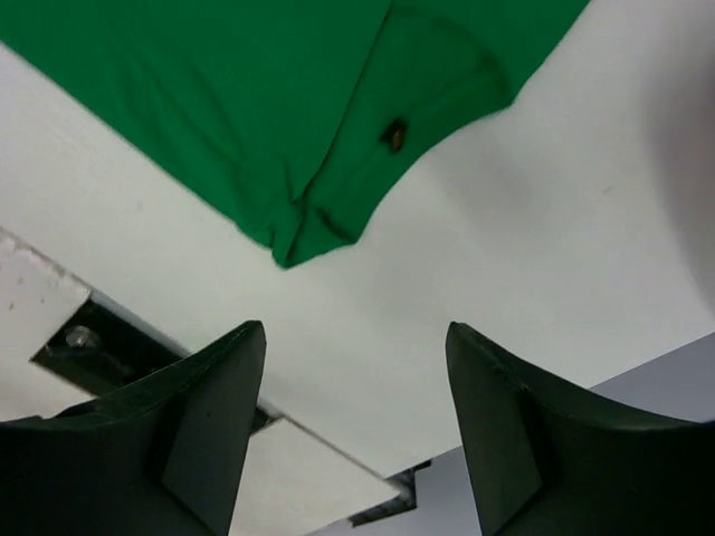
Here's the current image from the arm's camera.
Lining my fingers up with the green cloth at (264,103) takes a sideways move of 2.1 in left.
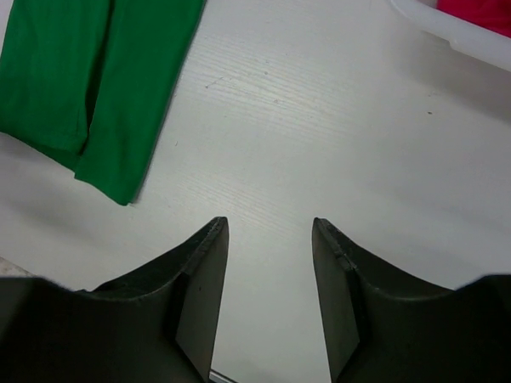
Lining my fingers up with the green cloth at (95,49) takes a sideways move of 7.5 in left.
